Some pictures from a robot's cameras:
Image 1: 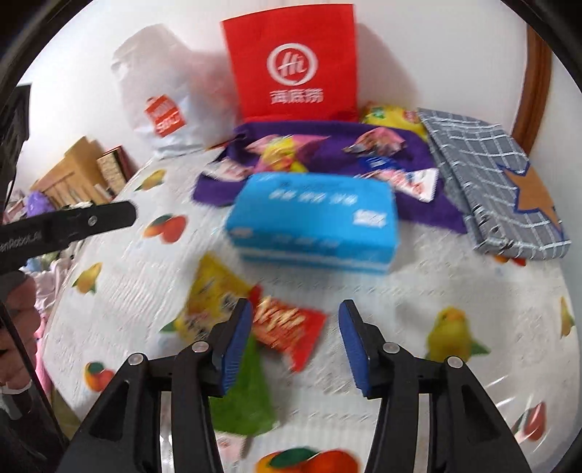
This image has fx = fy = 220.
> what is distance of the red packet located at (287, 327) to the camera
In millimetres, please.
171 millimeters.
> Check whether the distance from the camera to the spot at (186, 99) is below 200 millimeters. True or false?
False.
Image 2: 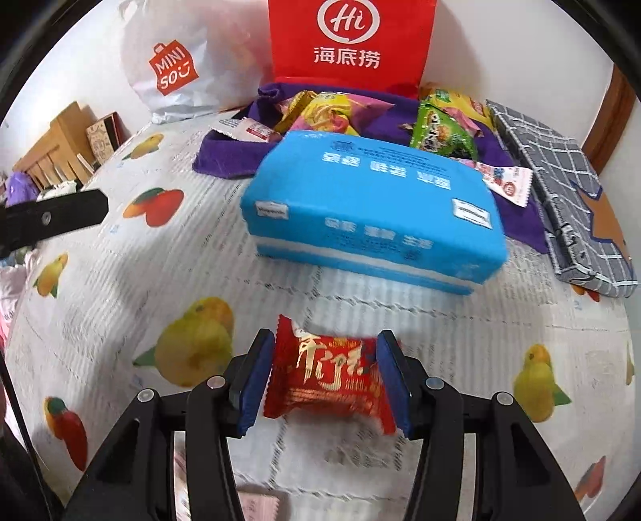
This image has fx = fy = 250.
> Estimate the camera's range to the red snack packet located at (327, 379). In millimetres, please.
108 millimeters.
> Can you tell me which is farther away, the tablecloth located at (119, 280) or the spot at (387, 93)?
The spot at (387, 93).
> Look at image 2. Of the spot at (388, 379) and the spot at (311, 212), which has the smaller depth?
The spot at (388, 379).
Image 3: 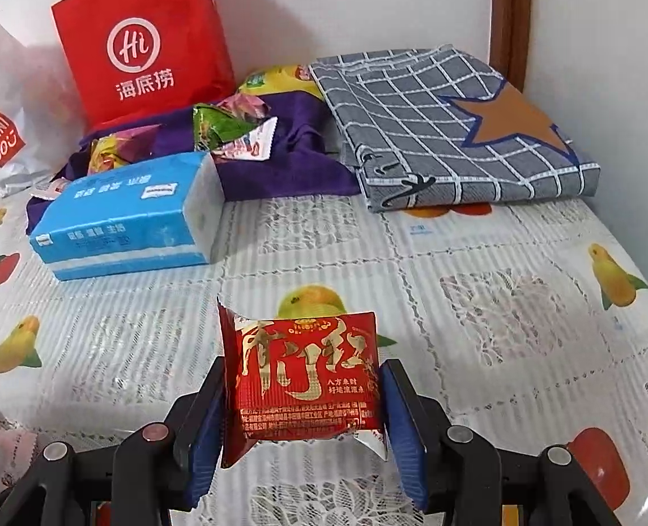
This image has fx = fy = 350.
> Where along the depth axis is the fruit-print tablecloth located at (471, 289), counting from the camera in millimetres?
214 millimeters.
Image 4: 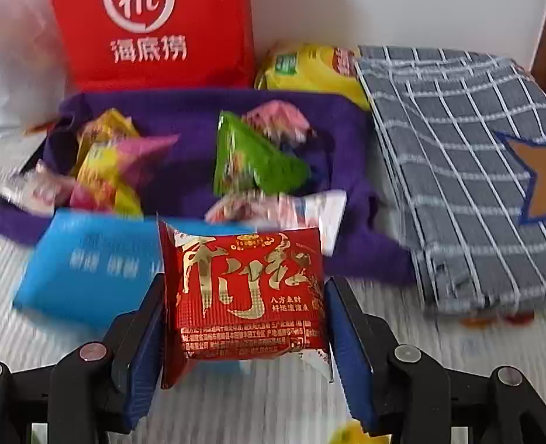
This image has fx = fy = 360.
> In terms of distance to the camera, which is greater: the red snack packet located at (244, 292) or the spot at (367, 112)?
The spot at (367, 112).
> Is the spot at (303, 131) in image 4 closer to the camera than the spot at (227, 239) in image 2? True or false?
False.
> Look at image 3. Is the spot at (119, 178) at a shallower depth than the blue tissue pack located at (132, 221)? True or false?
False.
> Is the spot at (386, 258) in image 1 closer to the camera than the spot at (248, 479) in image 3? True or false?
False.
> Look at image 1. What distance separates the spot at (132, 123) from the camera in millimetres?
370 millimeters.
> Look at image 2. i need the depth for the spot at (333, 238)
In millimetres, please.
135 millimeters.
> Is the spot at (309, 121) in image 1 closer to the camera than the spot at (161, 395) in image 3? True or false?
False.
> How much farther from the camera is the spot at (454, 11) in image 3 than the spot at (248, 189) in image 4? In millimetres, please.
166 millimeters.
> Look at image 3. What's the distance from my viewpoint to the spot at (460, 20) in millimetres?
462 millimeters.
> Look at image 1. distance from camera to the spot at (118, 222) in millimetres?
114 millimeters.
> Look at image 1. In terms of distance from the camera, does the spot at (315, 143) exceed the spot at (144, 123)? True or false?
False.
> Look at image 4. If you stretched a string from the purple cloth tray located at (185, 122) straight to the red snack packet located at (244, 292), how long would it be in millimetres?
330 millimeters.
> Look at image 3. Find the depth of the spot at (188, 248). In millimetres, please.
233 millimeters.
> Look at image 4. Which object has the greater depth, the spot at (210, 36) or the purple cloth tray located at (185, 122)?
The purple cloth tray located at (185, 122).
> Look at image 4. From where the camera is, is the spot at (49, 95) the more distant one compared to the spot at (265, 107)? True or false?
True.
